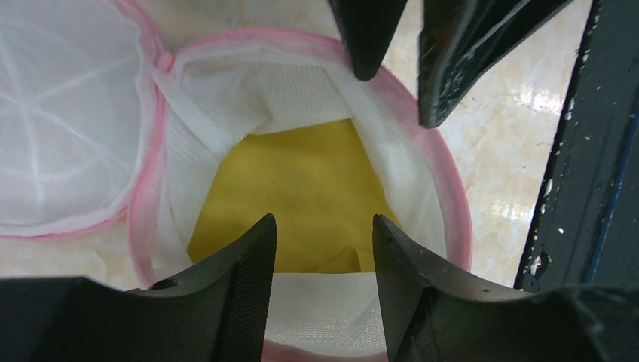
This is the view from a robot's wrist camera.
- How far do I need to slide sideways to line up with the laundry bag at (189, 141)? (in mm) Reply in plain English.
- The left/right gap between the gripper fingers and the laundry bag at (189, 141) measures 74 mm left.
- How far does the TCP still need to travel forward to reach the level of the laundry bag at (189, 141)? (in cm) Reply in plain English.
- Counting only the direction the gripper points, the laundry bag at (189, 141) is ahead of the jaw tips by 4.9 cm.
